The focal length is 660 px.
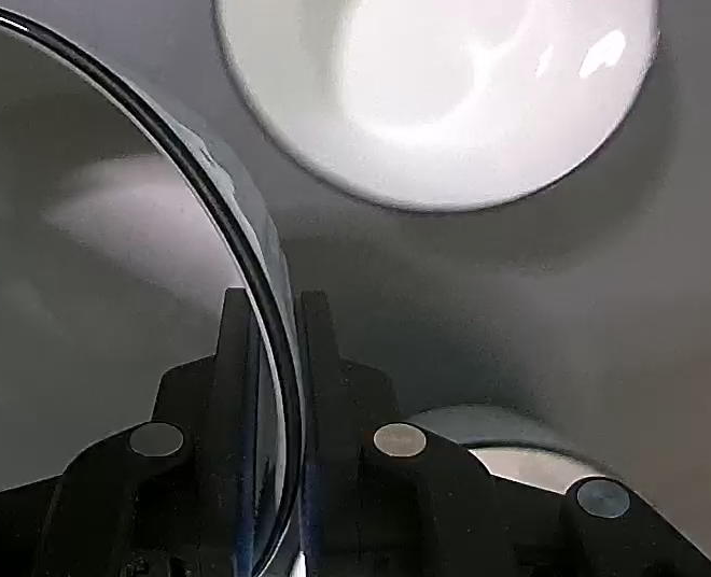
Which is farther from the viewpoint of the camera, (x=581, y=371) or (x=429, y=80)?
(x=581, y=371)

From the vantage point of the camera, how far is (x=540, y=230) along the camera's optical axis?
21.5cm

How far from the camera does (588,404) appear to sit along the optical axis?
23.0 centimetres

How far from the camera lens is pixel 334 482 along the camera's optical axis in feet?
0.26

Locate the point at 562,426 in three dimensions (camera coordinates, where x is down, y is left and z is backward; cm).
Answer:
(5.2, -7.6, -23.2)

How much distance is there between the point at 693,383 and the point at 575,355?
2.07 inches

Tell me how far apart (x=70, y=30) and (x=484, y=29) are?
140 mm

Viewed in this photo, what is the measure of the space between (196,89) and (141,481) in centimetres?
16.2

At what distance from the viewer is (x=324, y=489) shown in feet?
0.26

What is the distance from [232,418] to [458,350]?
0.477ft

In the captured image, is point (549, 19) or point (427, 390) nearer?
point (549, 19)

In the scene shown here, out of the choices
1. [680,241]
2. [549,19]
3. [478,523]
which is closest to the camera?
[478,523]

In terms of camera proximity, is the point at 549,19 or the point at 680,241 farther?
the point at 680,241

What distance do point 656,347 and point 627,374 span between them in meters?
0.01

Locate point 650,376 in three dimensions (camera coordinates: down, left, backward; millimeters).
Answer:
(36, -109, -227)

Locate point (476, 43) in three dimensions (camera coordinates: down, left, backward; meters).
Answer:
(-0.073, -0.038, -0.189)

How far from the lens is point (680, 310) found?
0.727 ft

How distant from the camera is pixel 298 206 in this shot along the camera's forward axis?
0.703 ft

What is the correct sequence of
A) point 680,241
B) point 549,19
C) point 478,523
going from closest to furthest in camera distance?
point 478,523 → point 549,19 → point 680,241

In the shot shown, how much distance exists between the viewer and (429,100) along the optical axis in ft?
0.64

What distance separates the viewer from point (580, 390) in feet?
0.75

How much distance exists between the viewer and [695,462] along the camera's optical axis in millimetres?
235

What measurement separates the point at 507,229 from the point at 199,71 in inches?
4.52
